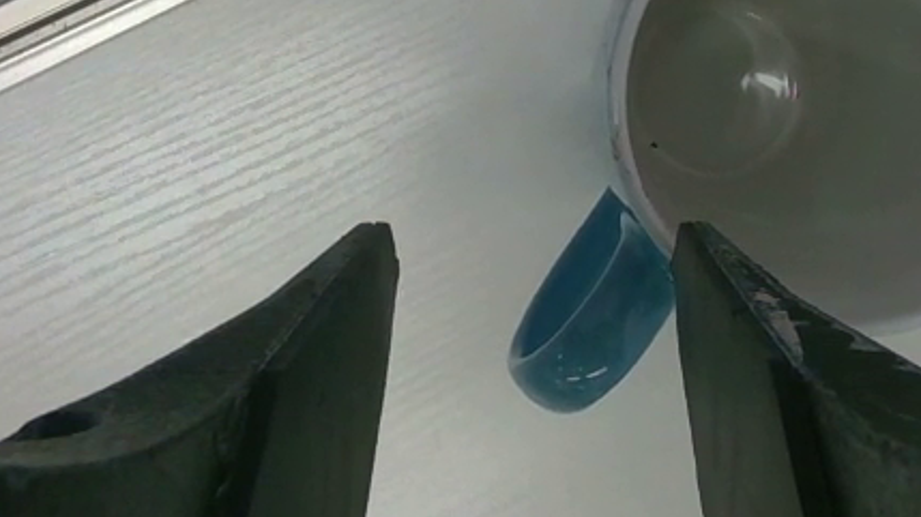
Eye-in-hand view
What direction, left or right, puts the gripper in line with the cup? Right
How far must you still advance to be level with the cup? 46 millimeters
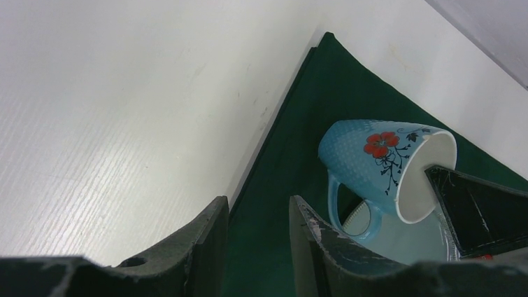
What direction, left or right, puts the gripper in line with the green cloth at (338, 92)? Right
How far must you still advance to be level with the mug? 85 millimeters
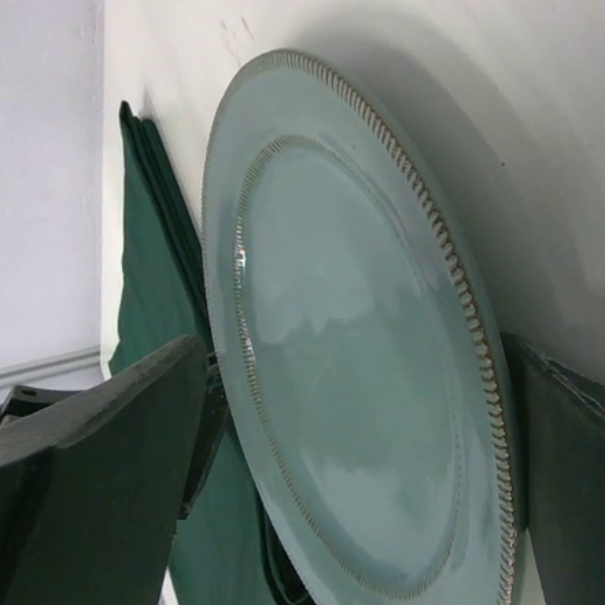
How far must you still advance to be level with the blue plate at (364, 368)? 23 millimeters
